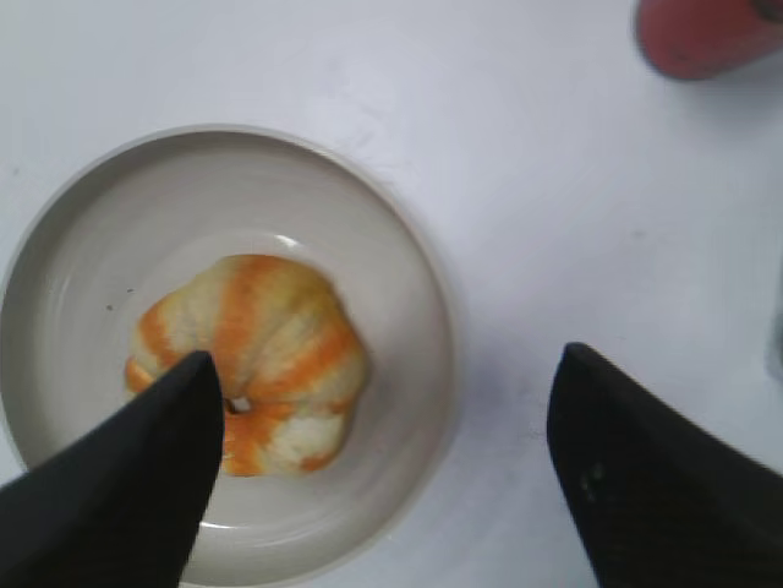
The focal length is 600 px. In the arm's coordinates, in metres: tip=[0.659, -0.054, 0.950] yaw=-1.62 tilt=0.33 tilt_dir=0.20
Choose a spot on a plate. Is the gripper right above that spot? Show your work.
Plate: pixel (404, 282)
Where the gripper would land: (411, 289)
Error right in the image ~ -0.003 m
Error up in the image ~ 0.004 m
Image right, in the arm's axes = (cos(yaw), sin(yaw)) = (cos(-1.62), sin(-1.62)) = (-0.049, -0.999)
Image up, in the arm's axes = (-sin(yaw), cos(yaw)) = (0.999, -0.049)
Move = error right * image right + error up * image up = -0.003 * (-0.049, -0.999) + 0.004 * (0.999, -0.049) = (0.004, 0.003) m
Goal = tip + move = (0.659, -0.054) + (0.004, 0.003) = (0.663, -0.051) m
Length of the move = sqrt(0.004**2 + 0.003**2) = 0.005 m
Lined up (within 0.02 m)? 0.005 < 0.02, so yes
